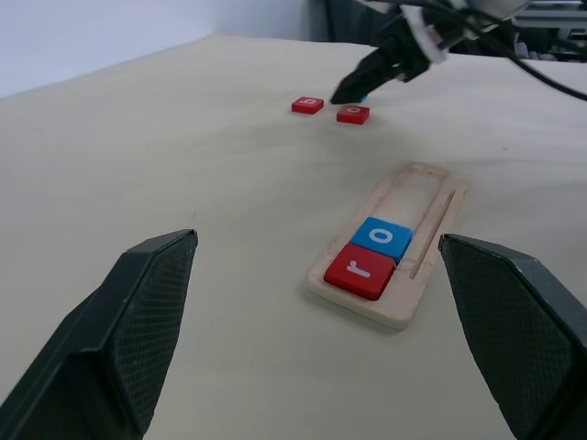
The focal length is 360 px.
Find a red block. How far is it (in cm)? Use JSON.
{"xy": [359, 270], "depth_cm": 18.9}
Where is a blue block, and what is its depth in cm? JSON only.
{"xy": [378, 236], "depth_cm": 21.2}
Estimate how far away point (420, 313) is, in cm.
18.5
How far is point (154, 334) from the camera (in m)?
0.071
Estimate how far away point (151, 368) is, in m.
0.070
